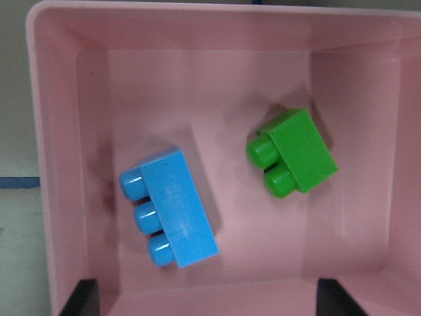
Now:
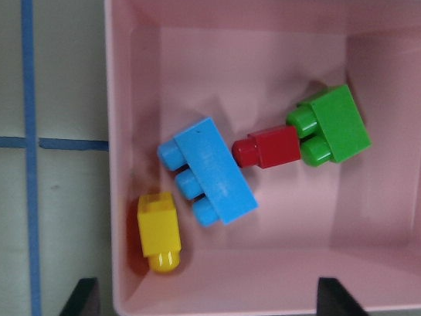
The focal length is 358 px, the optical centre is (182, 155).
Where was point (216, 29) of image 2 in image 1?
[170, 50]
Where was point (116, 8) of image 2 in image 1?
[44, 38]
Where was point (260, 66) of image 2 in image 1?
[220, 87]
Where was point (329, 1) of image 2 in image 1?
[285, 21]
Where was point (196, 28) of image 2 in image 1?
[148, 50]
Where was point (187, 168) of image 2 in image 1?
[148, 200]
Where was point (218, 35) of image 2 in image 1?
[173, 56]
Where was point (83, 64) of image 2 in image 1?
[24, 93]
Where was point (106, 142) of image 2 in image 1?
hidden
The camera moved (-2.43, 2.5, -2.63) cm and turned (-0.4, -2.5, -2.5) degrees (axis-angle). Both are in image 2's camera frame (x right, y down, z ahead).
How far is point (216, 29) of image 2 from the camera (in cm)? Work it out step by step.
In image 1: (170, 50)
Lens distortion: small
Without the rotation = (170, 50) rotated by (0.4, 2.5, 2.5) degrees = (190, 47)
Parallax in x = 190 - 216 = -26 px
Pixels from centre = 190 - 182 = 8 px
Depth = (focal length * move right - pixels from centre * move ahead) / parallax = (358 * (-2.43) - 8 * (-2.63)) / (-26) = (-869.94 - (-21.04)) / (-26) = -848.9 / (-26) = 32.6 cm
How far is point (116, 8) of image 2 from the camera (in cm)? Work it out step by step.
In image 1: (44, 38)
Lens distortion: small
Without the rotation = (44, 38) rotated by (0.4, 2.5, 2.5) degrees = (67, 32)
Parallax in x = 67 - 116 = -49 px
Pixels from centre = 67 - 182 = -115 px
Depth = (focal length * move right - pixels from centre * move ahead) / parallax = (358 * (-2.43) - (-115) * (-2.63)) / (-49) = (-869.94 - 302.45) / (-49) = -1172.39 / (-49) = 23.9 cm
